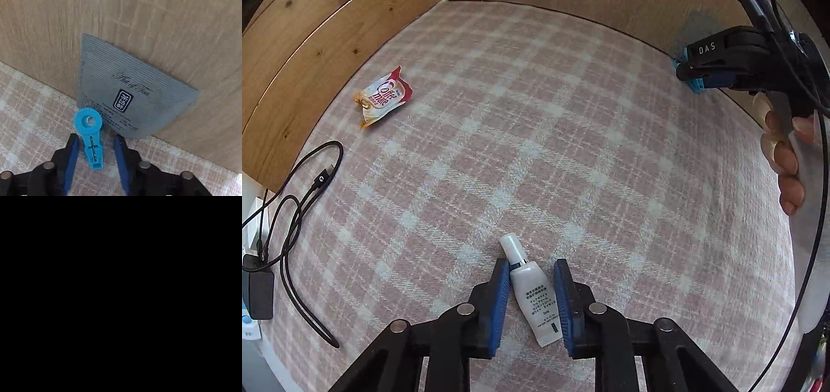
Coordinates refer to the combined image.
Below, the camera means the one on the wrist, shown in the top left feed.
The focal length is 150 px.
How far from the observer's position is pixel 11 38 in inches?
3.43

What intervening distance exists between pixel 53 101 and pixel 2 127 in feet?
0.215

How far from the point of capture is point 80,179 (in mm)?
110

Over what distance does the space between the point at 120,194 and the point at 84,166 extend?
0.042m

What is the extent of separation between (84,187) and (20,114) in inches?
3.80

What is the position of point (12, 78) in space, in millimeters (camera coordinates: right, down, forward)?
(-123, -24, 135)

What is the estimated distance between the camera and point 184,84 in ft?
0.219

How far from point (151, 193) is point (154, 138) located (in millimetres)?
72

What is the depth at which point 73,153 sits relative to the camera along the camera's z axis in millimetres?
94

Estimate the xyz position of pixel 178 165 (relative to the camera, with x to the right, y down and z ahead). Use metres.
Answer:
(0.059, 0.065, 0.126)

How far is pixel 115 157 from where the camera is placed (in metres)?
0.122

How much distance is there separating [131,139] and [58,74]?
0.085 m

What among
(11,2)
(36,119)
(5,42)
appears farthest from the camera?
(36,119)

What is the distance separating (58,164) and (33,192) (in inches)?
1.07

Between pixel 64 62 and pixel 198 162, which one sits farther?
pixel 198 162

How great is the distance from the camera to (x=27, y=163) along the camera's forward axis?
107mm

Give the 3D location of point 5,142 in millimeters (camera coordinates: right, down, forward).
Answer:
(-115, 46, 109)

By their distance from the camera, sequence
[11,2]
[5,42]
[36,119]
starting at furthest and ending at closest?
[36,119] → [5,42] → [11,2]

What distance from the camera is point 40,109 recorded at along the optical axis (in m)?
0.128

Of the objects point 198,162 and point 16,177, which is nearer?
point 16,177

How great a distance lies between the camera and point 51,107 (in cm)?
13.1

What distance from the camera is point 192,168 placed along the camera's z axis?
12.6cm

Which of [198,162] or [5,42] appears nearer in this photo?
[5,42]
